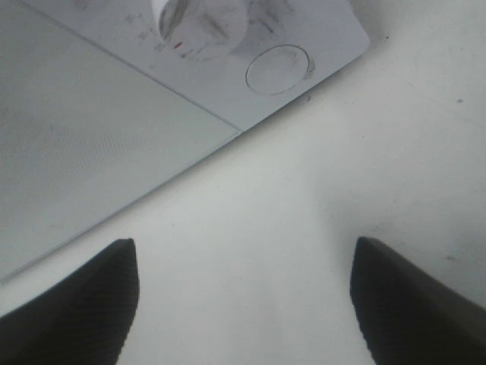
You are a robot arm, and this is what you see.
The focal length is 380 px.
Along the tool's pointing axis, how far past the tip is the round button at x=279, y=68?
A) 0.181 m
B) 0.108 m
B
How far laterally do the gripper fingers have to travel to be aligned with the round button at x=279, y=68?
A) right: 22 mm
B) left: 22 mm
A
